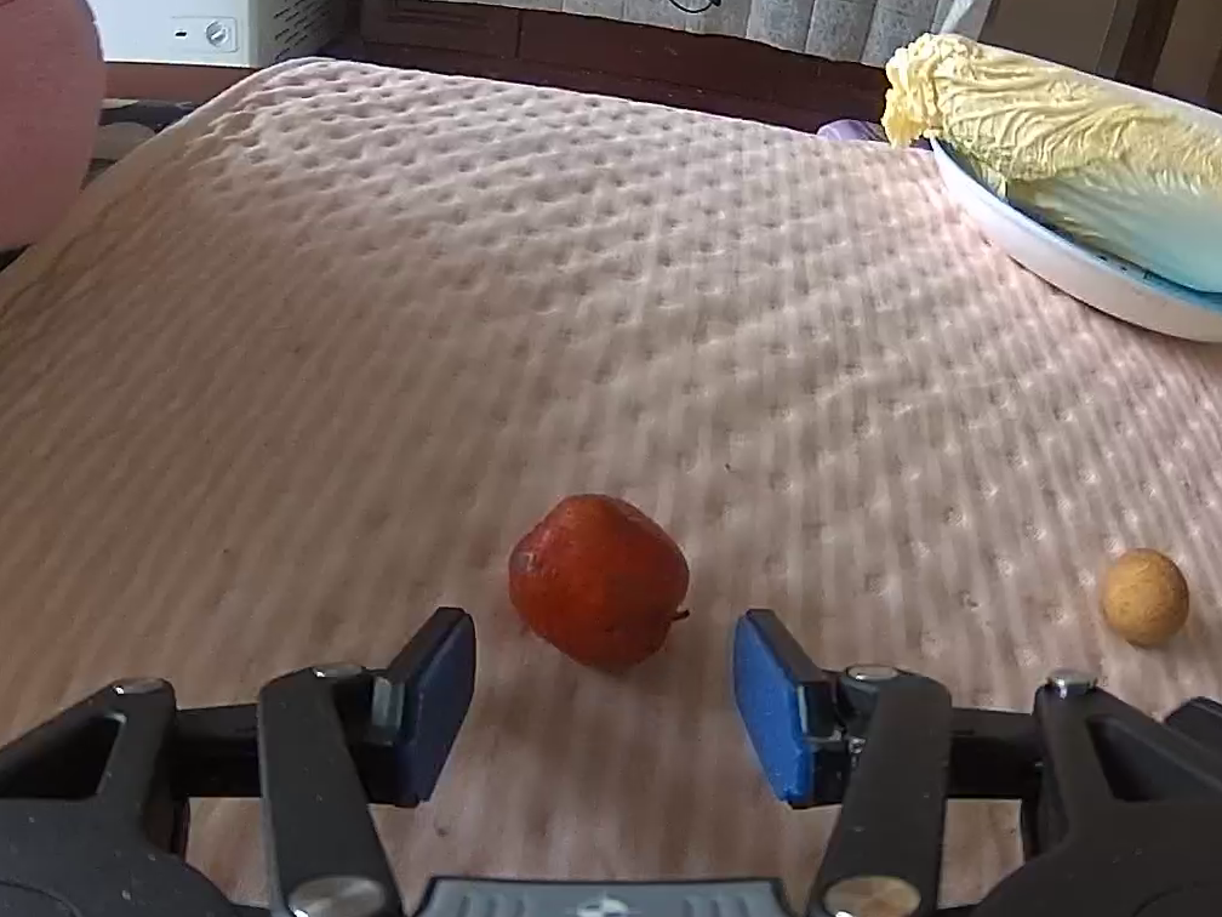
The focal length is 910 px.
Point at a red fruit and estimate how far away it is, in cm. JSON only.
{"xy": [598, 580], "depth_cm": 16.5}
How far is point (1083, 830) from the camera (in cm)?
6.1
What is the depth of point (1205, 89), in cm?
279.4
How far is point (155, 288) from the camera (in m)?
0.258
